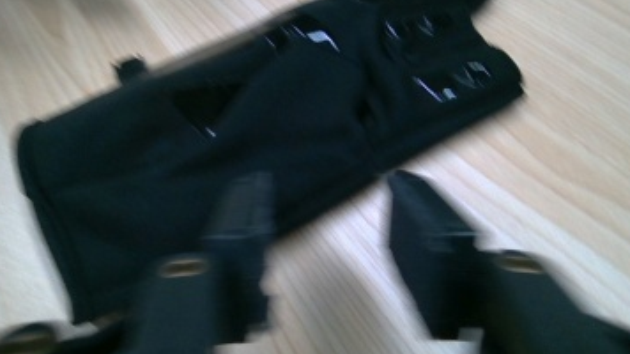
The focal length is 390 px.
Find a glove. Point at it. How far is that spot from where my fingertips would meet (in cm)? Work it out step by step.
Where the fingertips would meet: at (325, 195), depth ≈ 11.2 cm
Glove: at (345, 85), depth ≈ 15.1 cm
Forward = object depth - fingertip depth = 15.1 - 11.2 = 3.9 cm
Right of the fingertips ≈ 1.1 cm
Down from the fingertips ≈ -4.1 cm
Distance = sqrt(forward^2 + right^2 + down^2) = sqrt(3.9^2 + 1.1^2 + (-4.1)^2) = 5.8 cm
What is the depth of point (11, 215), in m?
0.138
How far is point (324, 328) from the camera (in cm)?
11.8
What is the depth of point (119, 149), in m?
0.128
